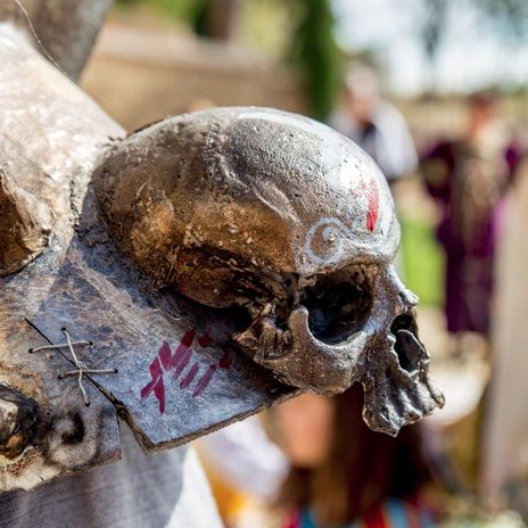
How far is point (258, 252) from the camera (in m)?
0.619
